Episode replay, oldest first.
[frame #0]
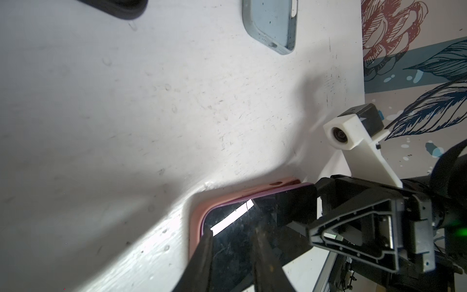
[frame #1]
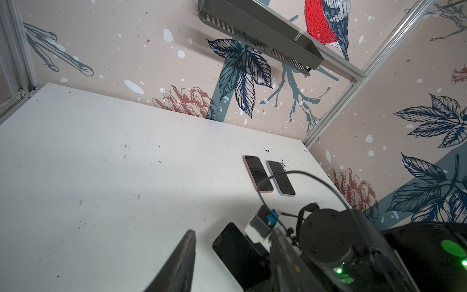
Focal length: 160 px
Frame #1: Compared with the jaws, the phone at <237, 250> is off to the right.
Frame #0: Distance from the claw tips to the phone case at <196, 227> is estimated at 3 centimetres.
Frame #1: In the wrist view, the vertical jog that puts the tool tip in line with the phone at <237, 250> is 23 centimetres down.
